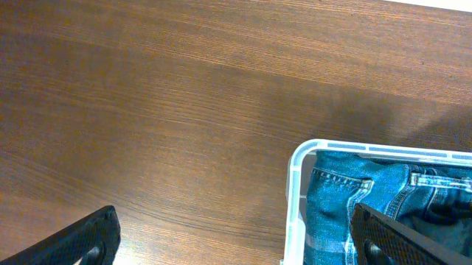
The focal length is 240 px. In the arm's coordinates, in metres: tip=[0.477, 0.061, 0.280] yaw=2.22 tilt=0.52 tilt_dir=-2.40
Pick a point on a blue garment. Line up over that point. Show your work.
Blue garment: at (420, 194)
Going straight down, the gripper lands at: (245, 165)
Offset right in the image ≈ 0.196 m
Offset up in the image ≈ -0.022 m
Image right, in the arm's axes = (cos(yaw), sin(yaw)) = (cos(2.22), sin(2.22)) = (-0.605, 0.797)
Image up, in the arm's axes = (-sin(yaw), cos(yaw)) = (-0.797, -0.605)
Move = offset right × image right + offset up × image up = 0.196 × (-0.605, 0.797) + (-0.022) × (-0.797, -0.605) = (-0.101, 0.170) m
Goal = tip + move = (0.477, 0.061) + (-0.101, 0.170) = (0.376, 0.231) m
Length of the move = √((-0.101)² + 0.170²) = 0.198 m
Already lined up (within 0.02 m)? 0.198 ≥ 0.02, so no
